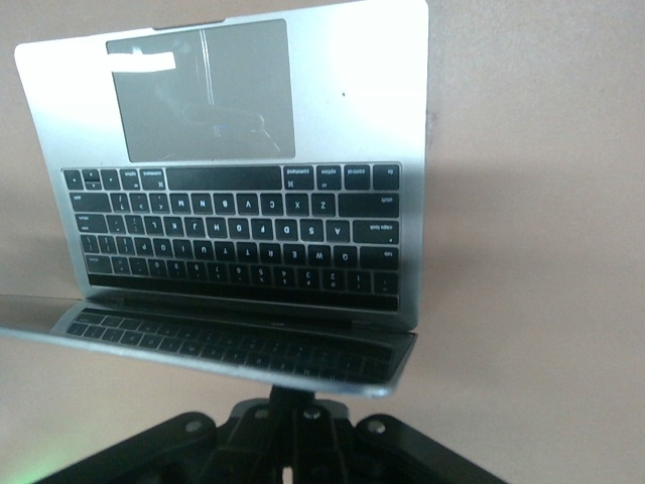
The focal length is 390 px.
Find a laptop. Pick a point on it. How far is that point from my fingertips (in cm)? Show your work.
Where the fingertips would meet: at (299, 385), depth ≈ 16.4 cm
Laptop: at (236, 160), depth ≈ 27.4 cm
Ahead = object depth - fingertip depth = 27.4 - 16.4 = 11.0 cm
Right of the fingertips ≈ -5.1 cm
Down from the fingertips ≈ -11.8 cm
Straight-line distance = √(ahead² + right² + down²) = √(11.0² + (-5.1)² + (-11.8)²) = 16.9 cm
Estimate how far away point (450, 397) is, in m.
0.298
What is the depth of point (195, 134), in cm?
27.6
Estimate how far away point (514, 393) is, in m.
0.283
